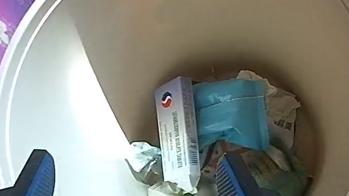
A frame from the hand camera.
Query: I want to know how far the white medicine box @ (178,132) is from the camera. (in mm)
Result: 368 millimetres or so.
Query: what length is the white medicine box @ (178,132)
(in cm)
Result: 12.2 centimetres.
